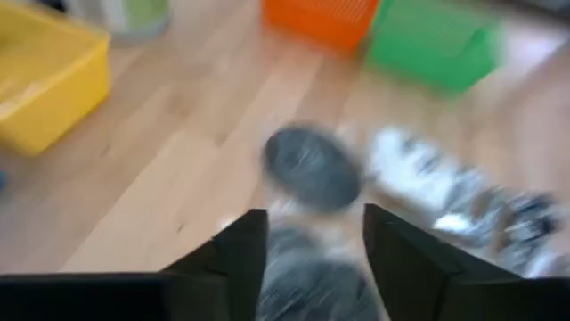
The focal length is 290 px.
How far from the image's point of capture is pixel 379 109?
31.8 centimetres

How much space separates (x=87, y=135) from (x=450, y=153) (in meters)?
0.35

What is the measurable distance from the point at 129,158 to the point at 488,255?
0.31 meters

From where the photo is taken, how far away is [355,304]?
0.676 feet

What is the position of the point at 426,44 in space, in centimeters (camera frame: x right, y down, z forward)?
(16.2, -13.9, 33.3)

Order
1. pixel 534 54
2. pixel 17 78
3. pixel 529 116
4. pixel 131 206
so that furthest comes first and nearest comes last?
pixel 534 54, pixel 529 116, pixel 17 78, pixel 131 206

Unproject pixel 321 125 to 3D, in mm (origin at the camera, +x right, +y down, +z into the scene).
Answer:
(34, -39, 293)

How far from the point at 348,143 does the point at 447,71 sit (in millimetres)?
175

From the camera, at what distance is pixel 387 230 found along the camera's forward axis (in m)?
0.08

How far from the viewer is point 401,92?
0.34 meters

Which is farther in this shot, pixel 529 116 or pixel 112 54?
pixel 529 116

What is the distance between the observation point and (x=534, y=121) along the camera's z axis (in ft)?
1.13

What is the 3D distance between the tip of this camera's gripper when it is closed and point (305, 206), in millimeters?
136

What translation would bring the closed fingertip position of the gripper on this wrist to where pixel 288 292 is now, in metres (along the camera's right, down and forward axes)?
(-0.010, 0.072, 0.093)

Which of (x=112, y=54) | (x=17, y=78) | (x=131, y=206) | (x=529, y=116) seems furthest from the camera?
(x=529, y=116)

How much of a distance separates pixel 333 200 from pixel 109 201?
18.0cm

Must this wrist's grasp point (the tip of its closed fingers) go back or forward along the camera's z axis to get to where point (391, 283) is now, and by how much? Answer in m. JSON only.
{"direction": "back", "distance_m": 0.027}

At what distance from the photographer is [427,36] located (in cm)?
32.6

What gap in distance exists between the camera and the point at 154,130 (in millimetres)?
262

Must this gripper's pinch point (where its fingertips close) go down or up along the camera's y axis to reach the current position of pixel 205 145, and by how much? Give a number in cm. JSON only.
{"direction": "up", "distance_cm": 3.5}

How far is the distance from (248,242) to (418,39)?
34.5 centimetres

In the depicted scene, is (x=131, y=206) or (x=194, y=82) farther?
(x=194, y=82)

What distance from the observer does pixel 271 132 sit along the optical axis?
11.01 inches

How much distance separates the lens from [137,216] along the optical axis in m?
0.22

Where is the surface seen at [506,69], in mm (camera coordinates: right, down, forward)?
(302, -129, 393)

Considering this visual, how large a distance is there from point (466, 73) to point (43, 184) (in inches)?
17.30

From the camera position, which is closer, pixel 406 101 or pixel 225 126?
pixel 225 126
